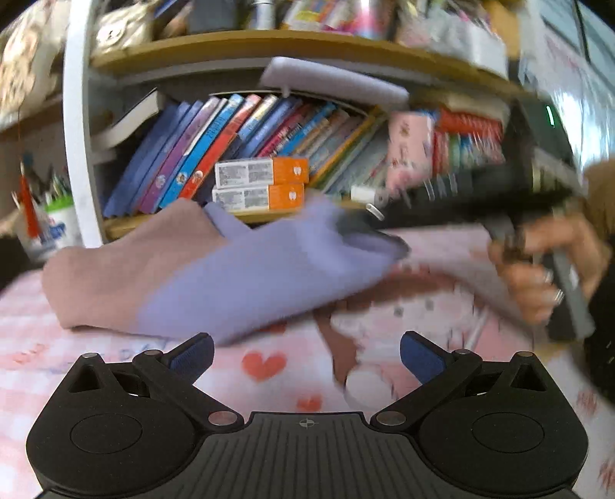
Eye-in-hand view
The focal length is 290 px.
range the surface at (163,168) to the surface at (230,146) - 122 millimetres
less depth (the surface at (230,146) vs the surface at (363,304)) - the surface at (363,304)
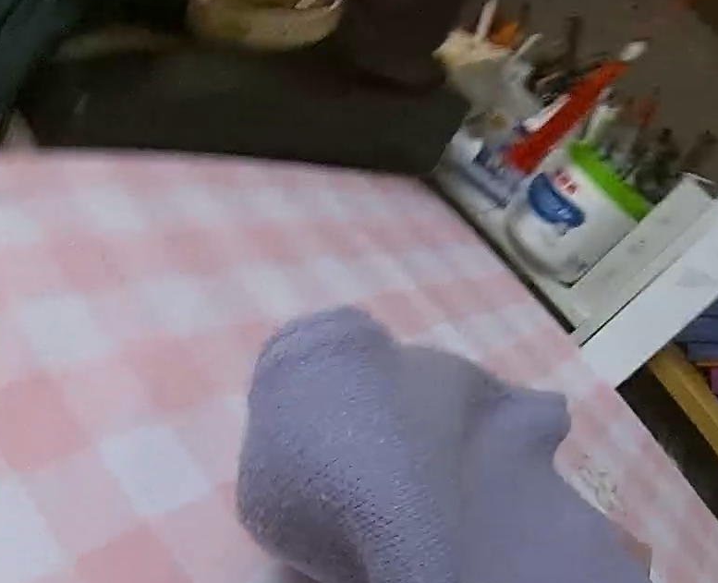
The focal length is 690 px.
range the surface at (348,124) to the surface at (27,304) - 278 millimetres
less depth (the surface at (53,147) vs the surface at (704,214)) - the surface at (53,147)
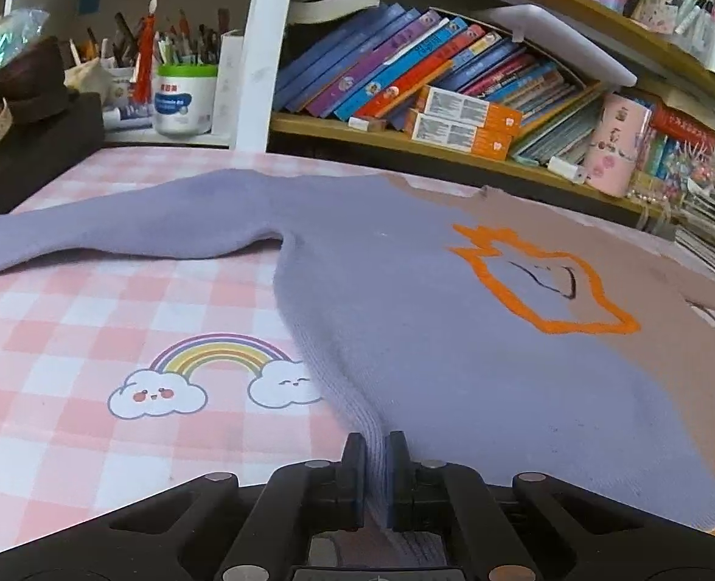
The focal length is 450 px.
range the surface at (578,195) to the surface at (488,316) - 530 millimetres
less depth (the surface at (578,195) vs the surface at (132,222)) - the surface at (132,222)
